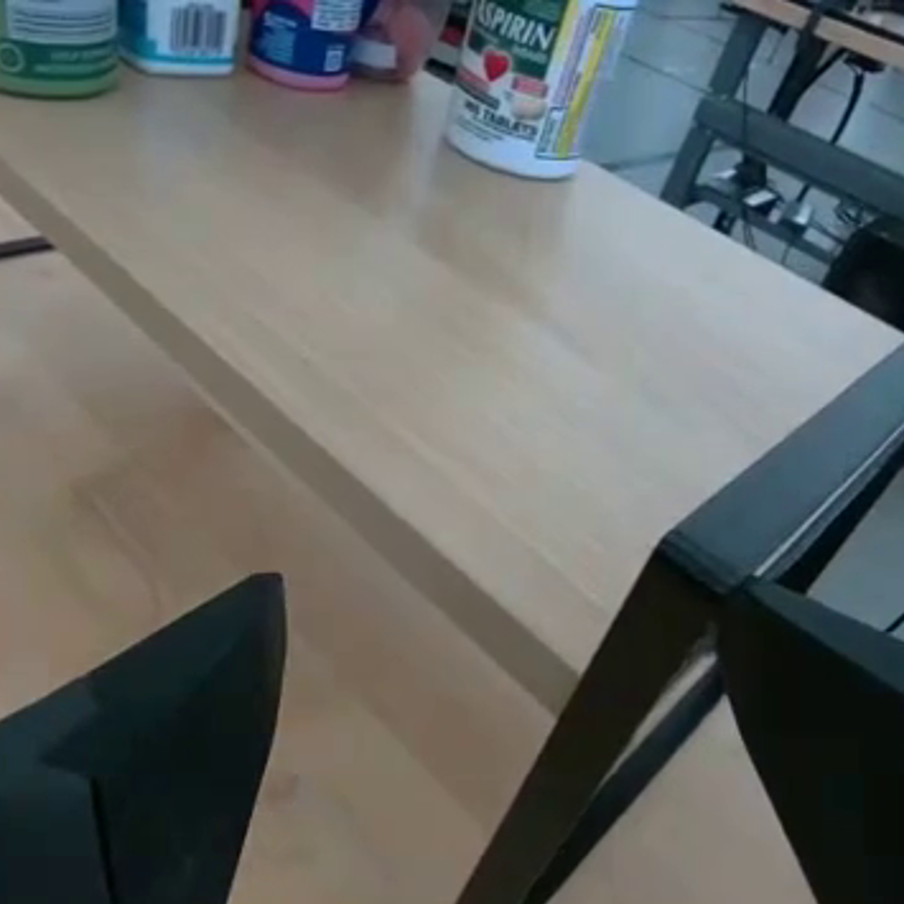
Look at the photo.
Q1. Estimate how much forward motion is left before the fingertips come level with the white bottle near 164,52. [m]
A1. 0.204 meters

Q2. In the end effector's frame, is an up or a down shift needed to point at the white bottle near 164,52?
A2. up

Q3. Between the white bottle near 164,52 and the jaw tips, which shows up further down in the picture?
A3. the jaw tips

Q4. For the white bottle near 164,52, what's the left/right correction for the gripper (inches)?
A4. 3.7 inches to the left

